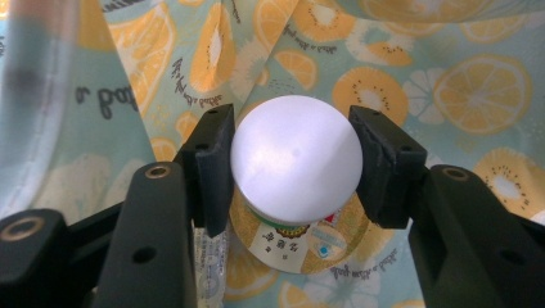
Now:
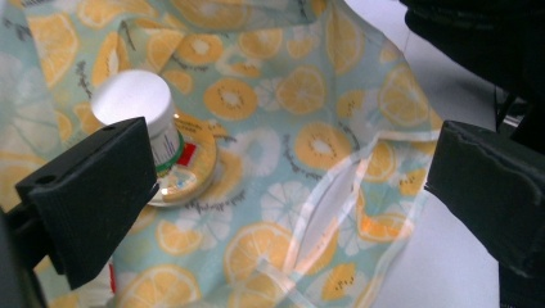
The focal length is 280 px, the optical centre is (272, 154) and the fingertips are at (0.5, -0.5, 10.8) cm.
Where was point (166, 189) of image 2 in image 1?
[304, 256]
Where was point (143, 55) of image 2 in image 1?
[250, 30]
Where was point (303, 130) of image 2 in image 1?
[479, 159]
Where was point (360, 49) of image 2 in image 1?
out of view
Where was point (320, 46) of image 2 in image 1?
[540, 27]
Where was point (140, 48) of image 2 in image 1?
[247, 18]
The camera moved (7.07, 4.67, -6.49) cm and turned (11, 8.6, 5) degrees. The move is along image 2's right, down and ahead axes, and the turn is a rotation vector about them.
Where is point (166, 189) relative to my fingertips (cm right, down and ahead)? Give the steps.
Same point in image 1: (304, 256)
Lens distortion: small
Without the rotation = (304, 256) rotated by (-11, -8.6, -5) degrees = (275, 319)
Disparity in y = 319 - 189 = 130 px
Pixels from centre = 319 - 154 = 165 px
Depth = (focal length × move down - pixels from centre × move ahead) / disparity = (280 × 4.67 - 165 × (-6.49)) / 130 = (1307.6 - (-1070.85)) / 130 = 2378.45 / 130 = 18.3 cm
Right of the camera = (x - centre x) × depth / focal length = (166 - 272) × 18.3 / 280 = -6.9 cm
Down from the camera = (y - centre y) × depth / focal length = (189 - 154) × 18.3 / 280 = 2.3 cm
Offset = (right, down, depth) - fingertips = (-6.9, 2.3, 18.3) - (0.5, -0.5, 10.8) = (-7.4, 2.8, 7.5) cm
Is that point where the fingertips would close? no
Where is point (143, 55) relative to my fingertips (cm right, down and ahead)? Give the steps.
Same point in image 1: (250, 30)
Lens distortion: small
Without the rotation = (250, 30) rotated by (-11, -8.6, -5) degrees = (201, 92)
Disparity in x = 201 - 143 = 58 px
Pixels from centre = 201 - 272 = -71 px
Depth = (focal length × move right - pixels from centre × move ahead) / disparity = (280 × 7.07 - (-71) × (-6.49)) / 58 = (1979.6 - 460.79) / 58 = 1518.81 / 58 = 26.2 cm
Right of the camera = (x - centre x) × depth / focal length = (143 - 272) × 26.2 / 280 = -12.1 cm
Down from the camera = (y - centre y) × depth / focal length = (55 - 154) × 26.2 / 280 = -9.3 cm
Offset = (right, down, depth) - fingertips = (-12.1, -9.3, 26.2) - (0.5, -0.5, 10.8) = (-12.6, -8.8, 15.4) cm
Is that point where the fingertips would close? no
